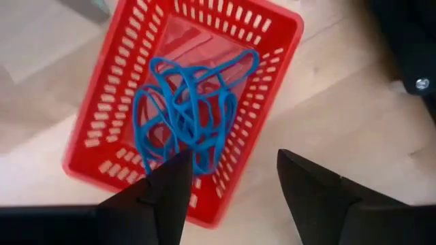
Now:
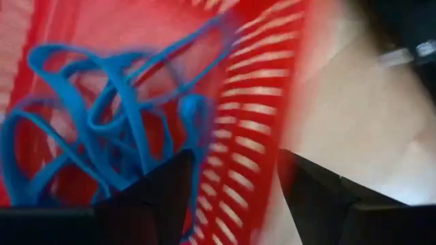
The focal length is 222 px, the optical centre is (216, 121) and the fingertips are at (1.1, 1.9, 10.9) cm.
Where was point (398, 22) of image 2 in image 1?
[403, 59]
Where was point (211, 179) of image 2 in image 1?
[229, 144]
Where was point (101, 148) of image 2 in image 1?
[175, 116]
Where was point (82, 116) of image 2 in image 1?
[169, 98]
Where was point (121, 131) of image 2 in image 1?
[187, 109]
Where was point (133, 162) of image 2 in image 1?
[187, 125]
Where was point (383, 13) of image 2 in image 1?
[394, 49]
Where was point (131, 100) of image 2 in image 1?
[193, 93]
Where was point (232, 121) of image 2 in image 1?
[245, 112]
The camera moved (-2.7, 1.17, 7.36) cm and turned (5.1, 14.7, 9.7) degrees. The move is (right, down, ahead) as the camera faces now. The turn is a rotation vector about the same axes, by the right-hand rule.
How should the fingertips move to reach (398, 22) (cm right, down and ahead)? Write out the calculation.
Same point in image 1: (403, 59)
Lens distortion: small
Without the rotation = (403, 59) rotated by (-5.1, -14.7, -9.7) degrees = (310, 66)
Disparity in x = 310 - 398 = -88 px
Pixels from centre = 310 - 216 = 94 px
Depth = (focal length · move right - pixels from centre · move ahead) / disparity = (222 · (-2.7) - 94 · 7.36) / (-88) = (-599.4 - 691.84) / (-88) = -1291.24 / (-88) = 14.7 cm
Right of the camera ≈ 12.2 cm
Down from the camera ≈ -6.6 cm
Offset = (right, down, depth) - fingertips = (12.2, -6.6, 14.7) - (1.1, 1.9, 10.9) = (11.1, -8.5, 3.8) cm
Between the fingers? no
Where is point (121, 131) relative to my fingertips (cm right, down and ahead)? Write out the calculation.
Same point in image 1: (187, 109)
Lens distortion: small, but the parallax is too slight for a reliable depth
Depth by eye ≈ 10.4 cm
Right of the camera = (x - centre x) · depth / focal length = (121 - 216) · 10.4 / 222 = -4.5 cm
Down from the camera = (y - centre y) · depth / focal length = (131 - 121) · 10.4 / 222 = 0.5 cm
Offset = (right, down, depth) - fingertips = (-4.5, 0.5, 10.4) - (1.1, 1.9, 10.9) = (-5.6, -1.4, -0.5) cm
Between the fingers? no
